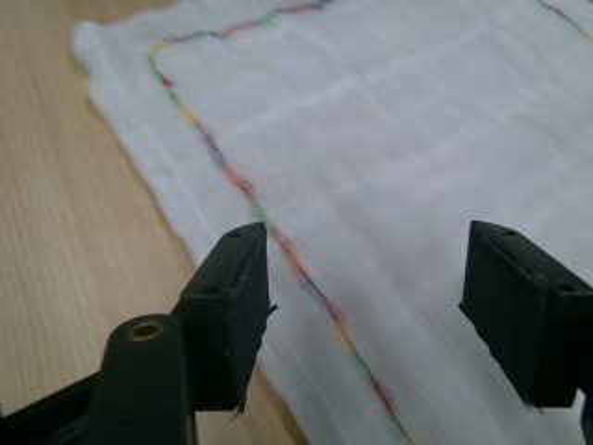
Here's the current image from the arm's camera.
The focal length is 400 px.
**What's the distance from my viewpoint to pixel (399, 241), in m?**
That's 0.151 m.

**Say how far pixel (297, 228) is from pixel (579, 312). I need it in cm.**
The distance is about 10.1 cm.

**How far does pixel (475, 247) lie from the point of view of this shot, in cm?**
Somewhere near 9.1 cm.

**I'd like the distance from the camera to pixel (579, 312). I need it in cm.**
Maybe 6.4 cm.

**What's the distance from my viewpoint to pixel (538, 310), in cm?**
It's about 6.7 cm away.

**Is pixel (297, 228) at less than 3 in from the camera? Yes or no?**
no

